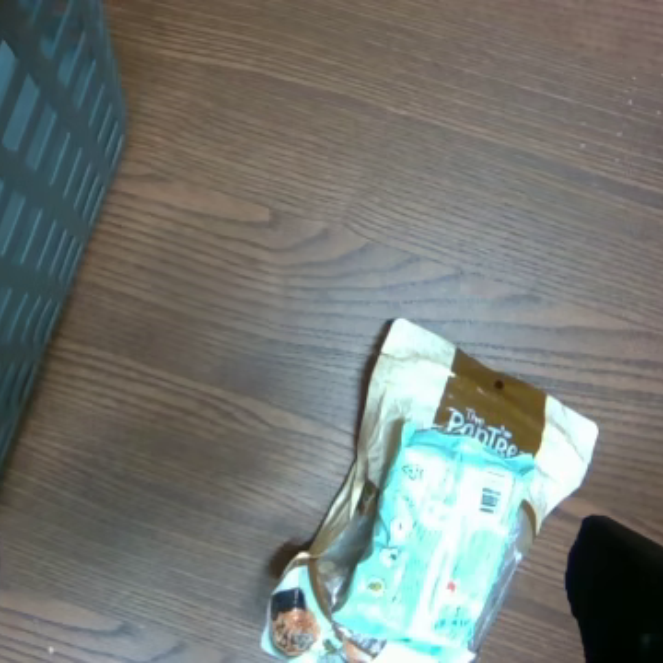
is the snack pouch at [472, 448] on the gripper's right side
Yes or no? yes
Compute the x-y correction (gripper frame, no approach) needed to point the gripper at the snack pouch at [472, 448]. right 11.7 cm, down 14.1 cm
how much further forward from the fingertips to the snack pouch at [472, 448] 21.2 cm
